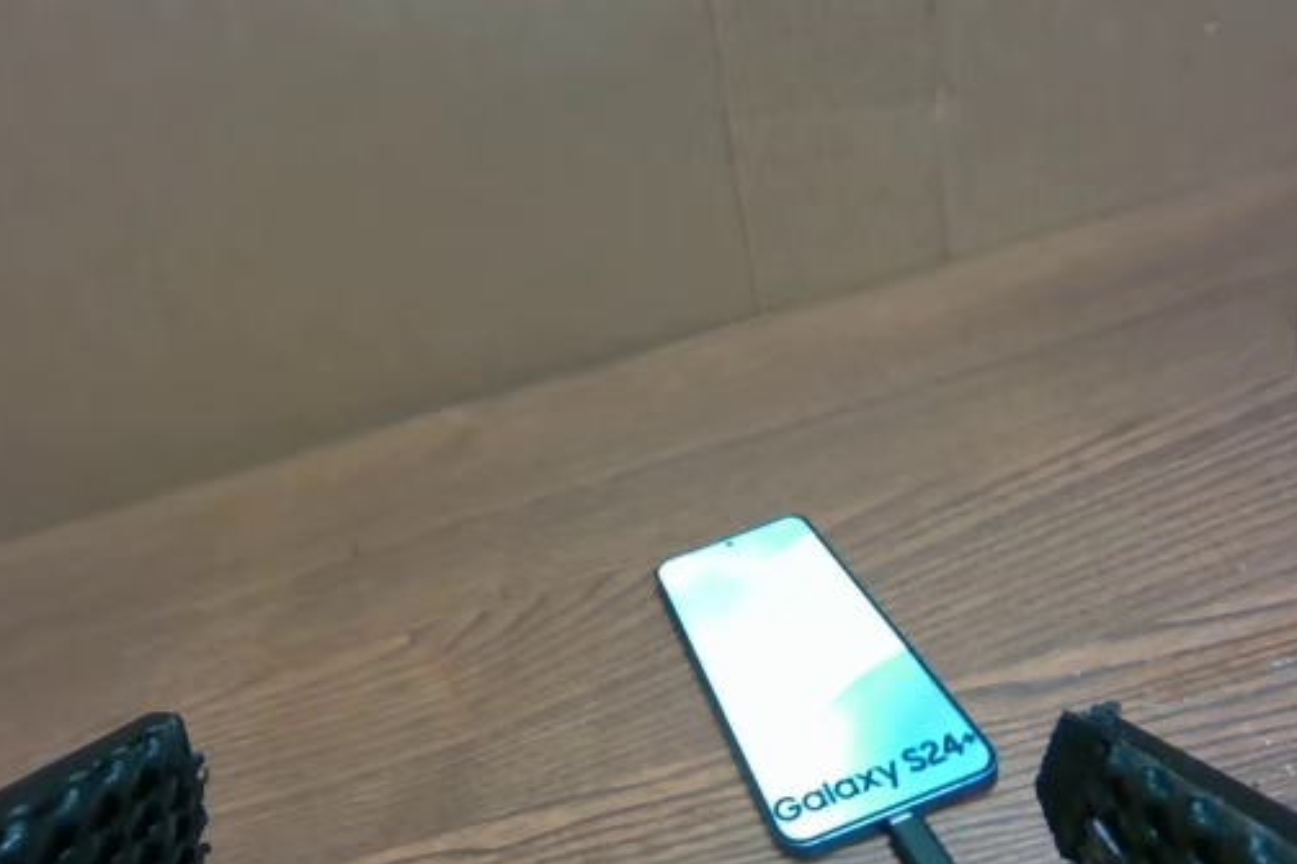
10 centimetres of clearance, enough for the phone near (859, 749)? Reply YES or NO.
Answer:
YES.
In this picture, how far from the camera is the phone near (859, 749)? Reply in plain English.
Answer:
Looks like 28 centimetres.
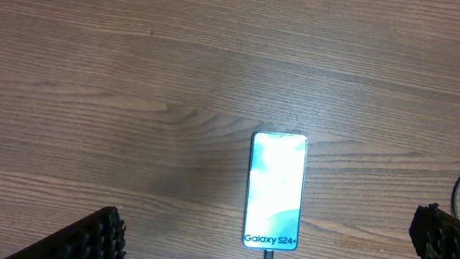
In this picture, how far from the camera is the phone near (278, 153)? Reply in plain English.
Answer:
Looks like 39 centimetres.
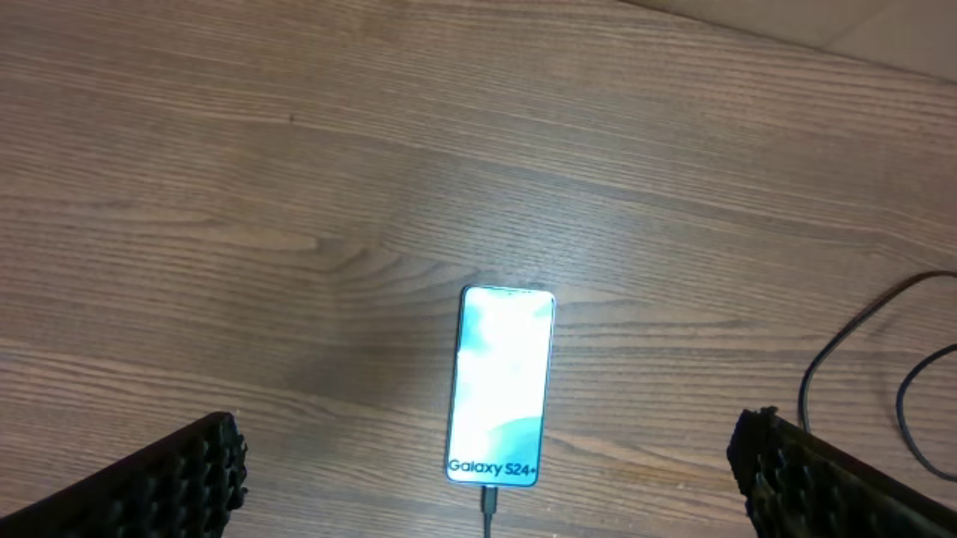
In this picture, how far from the camera is the phone near (506, 320)? Reply in plain English.
Answer:
Looks like 39 centimetres.
